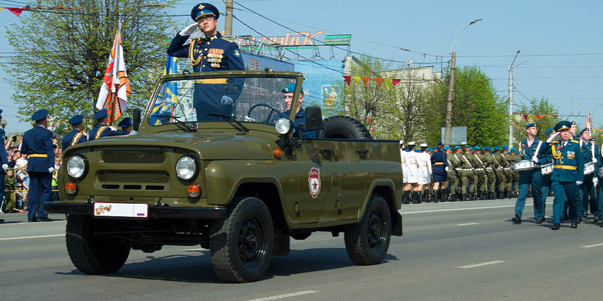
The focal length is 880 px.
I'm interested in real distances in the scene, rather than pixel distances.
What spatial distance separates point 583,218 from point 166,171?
1657cm

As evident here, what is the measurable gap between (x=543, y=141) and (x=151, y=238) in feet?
41.7

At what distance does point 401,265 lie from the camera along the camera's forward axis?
10.4 meters

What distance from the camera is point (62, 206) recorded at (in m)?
7.98

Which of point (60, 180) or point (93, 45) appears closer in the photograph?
point (60, 180)

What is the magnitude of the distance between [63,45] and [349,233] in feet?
100.0

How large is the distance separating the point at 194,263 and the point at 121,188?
256cm

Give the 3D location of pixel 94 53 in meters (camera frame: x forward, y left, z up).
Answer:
(37.77, 8.77, 4.11)

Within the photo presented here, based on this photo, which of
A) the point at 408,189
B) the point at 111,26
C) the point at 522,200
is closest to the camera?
the point at 522,200

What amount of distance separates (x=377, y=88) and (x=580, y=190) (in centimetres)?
4867

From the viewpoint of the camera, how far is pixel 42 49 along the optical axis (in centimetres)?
3803

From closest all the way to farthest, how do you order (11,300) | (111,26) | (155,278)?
1. (11,300)
2. (155,278)
3. (111,26)

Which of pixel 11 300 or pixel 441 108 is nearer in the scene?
pixel 11 300

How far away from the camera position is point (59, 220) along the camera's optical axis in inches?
718

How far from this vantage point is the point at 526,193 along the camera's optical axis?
19.4m

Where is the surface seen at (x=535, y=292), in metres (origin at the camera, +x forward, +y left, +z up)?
(8.15, -2.17, -1.32)

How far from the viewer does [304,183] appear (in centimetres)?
870

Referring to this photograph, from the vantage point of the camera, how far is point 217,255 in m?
7.86

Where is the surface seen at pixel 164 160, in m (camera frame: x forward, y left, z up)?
(7.65, 1.17, -0.08)

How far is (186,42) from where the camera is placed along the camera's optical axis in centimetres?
1030

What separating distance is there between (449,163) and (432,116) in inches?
1386

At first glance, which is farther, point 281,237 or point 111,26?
point 111,26

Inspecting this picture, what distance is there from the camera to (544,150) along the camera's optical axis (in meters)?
18.8
